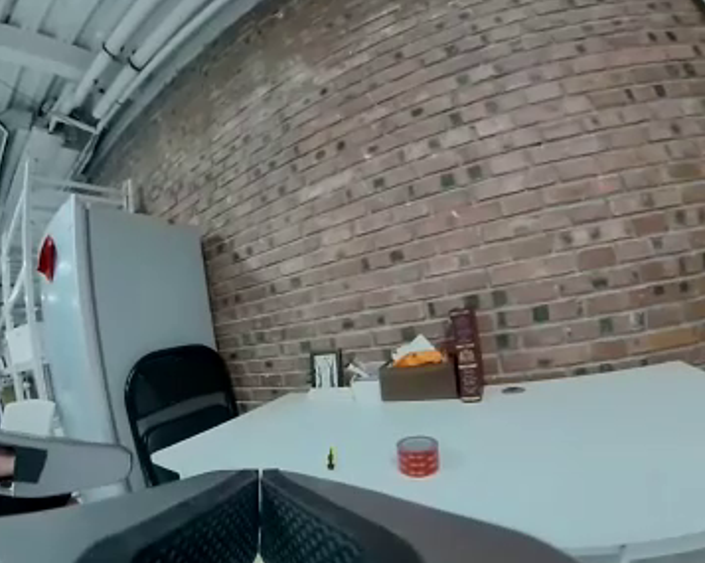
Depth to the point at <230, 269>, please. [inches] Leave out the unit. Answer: 47.7
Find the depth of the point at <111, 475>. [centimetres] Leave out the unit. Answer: 11.4
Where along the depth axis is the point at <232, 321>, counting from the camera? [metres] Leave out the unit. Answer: 1.199
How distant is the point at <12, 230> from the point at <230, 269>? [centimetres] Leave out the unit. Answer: 152.1
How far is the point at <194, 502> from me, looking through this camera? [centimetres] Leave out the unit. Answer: 6.1
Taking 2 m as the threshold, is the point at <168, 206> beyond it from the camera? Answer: Nope
